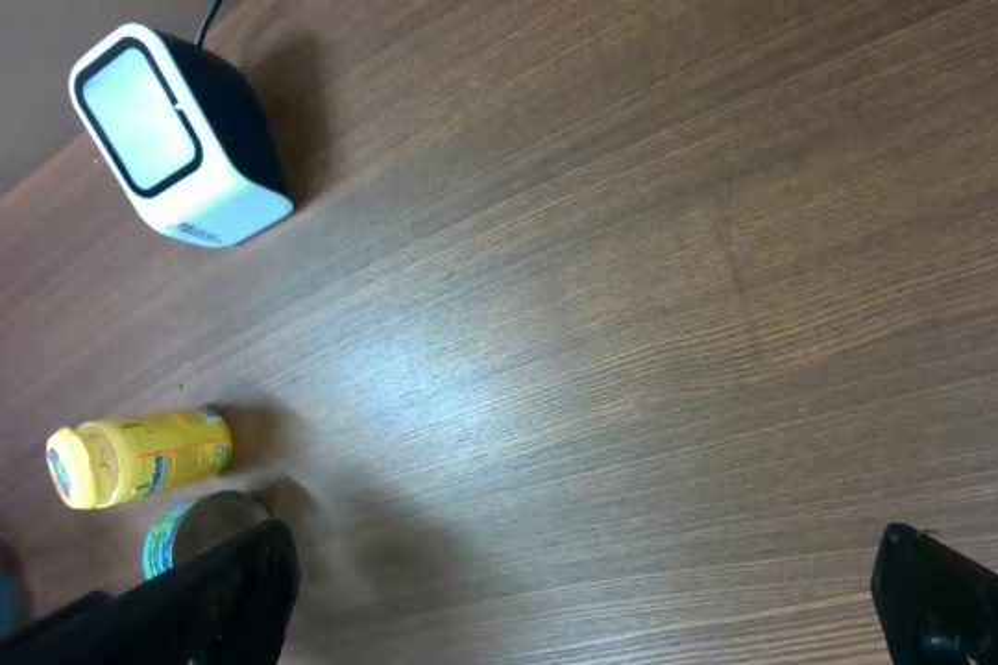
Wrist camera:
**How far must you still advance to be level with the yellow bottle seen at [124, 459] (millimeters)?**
240

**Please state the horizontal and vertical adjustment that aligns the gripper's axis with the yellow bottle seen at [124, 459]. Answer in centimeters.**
left 30.0, down 16.3

